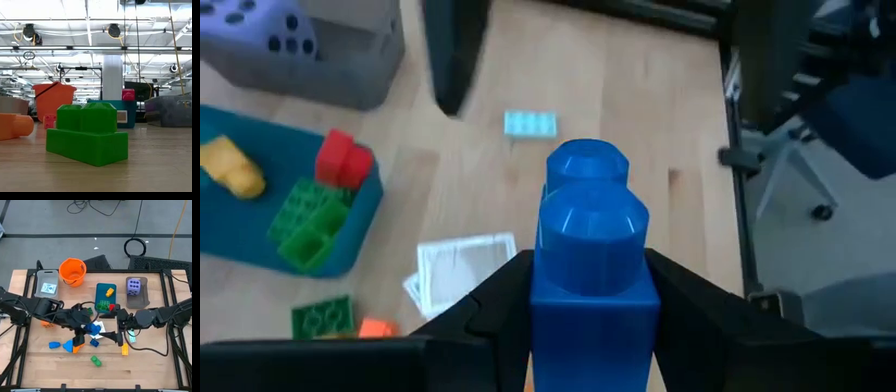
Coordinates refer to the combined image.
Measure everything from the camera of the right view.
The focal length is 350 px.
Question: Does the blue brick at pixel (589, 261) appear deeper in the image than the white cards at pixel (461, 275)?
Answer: No

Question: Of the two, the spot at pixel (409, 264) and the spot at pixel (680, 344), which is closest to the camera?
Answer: The spot at pixel (680, 344)

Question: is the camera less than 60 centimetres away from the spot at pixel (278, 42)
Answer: Yes

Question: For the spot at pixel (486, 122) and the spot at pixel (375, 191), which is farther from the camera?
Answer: The spot at pixel (486, 122)

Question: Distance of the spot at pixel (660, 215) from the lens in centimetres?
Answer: 42.4 centimetres

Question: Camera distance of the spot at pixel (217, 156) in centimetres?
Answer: 33.0 centimetres

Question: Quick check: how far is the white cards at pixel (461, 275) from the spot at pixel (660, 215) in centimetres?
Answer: 24.2 centimetres

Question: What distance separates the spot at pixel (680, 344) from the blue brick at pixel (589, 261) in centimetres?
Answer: 2.6 centimetres

